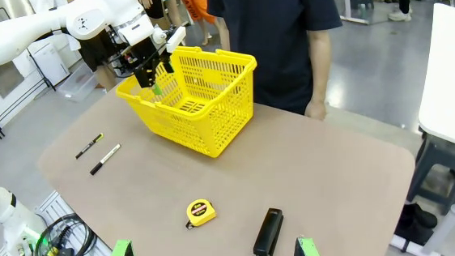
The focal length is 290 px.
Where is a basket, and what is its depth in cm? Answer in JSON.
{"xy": [180, 116], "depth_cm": 65.3}
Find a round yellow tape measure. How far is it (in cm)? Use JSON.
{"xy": [200, 211], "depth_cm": 66.9}
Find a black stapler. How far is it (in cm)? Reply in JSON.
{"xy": [270, 228], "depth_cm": 56.8}
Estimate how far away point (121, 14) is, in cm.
59.1
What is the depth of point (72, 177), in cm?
91.5
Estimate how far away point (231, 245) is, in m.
0.609
